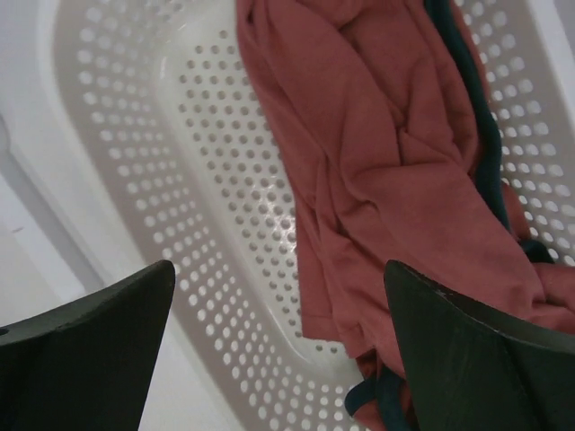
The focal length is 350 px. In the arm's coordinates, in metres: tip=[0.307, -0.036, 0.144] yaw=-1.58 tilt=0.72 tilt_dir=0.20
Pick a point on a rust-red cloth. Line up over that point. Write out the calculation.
Rust-red cloth: pixel (358, 84)
Where the gripper would land: (307, 221)
Offset right in the image ≈ 0.031 m
Offset up in the image ≈ 0.087 m
Image right, in the arm's axes = (cos(yaw), sin(yaw)) = (cos(-1.58), sin(-1.58)) = (-0.009, -1.000)
Image up, in the arm's axes = (-sin(yaw), cos(yaw)) = (1.000, -0.009)
Move = offset right * image right + offset up * image up = 0.031 * (-0.009, -1.000) + 0.087 * (1.000, -0.009) = (0.087, -0.032) m
New position = tip + move = (0.307, -0.036) + (0.087, -0.032) = (0.394, -0.068) m
Length of the move = sqrt(0.087^2 + (-0.032)^2) = 0.093 m
Lined up to begin with (within 0.02 m)? 0.093 >= 0.02, so no
